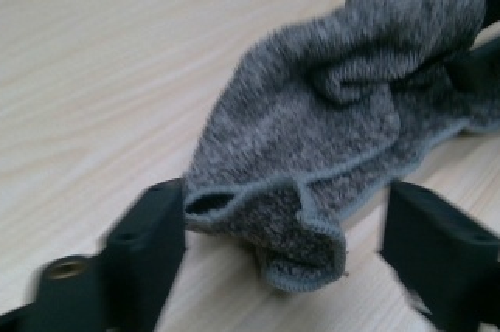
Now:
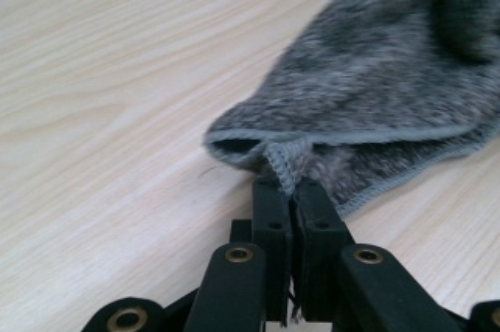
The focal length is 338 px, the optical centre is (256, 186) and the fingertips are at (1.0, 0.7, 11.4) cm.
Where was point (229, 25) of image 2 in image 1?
[188, 69]
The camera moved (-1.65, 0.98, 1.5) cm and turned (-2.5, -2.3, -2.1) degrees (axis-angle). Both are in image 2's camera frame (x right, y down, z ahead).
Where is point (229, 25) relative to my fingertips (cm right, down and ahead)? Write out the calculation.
Same point in image 1: (188, 69)
Lens distortion: small
Corrected for the turn = (188, 69) rotated by (2.5, 2.3, 2.1) degrees = (206, 51)
Shift in y = 51 - 25 = 26 px
Pixels from centre = 51 - 186 = -135 px
Depth = (focal length · move down - pixels from centre · move ahead) / shift = (338 · 0.98 - (-135) · 1.5) / 26 = (331.24 - (-202.5)) / 26 = 533.74 / 26 = 20.5 cm
Right of the camera = (x - centre x) · depth / focal length = (229 - 256) · 20.5 / 338 = -1.6 cm
Down from the camera = (y - centre y) · depth / focal length = (25 - 186) · 20.5 / 338 = -9.8 cm
From the fingertips = (right, down, depth) - fingertips = (-1.6, -9.8, 20.5) - (1.0, 0.7, 11.4) = (-2.6, -10.5, 9.1) cm
Is that point where the fingertips would close? no
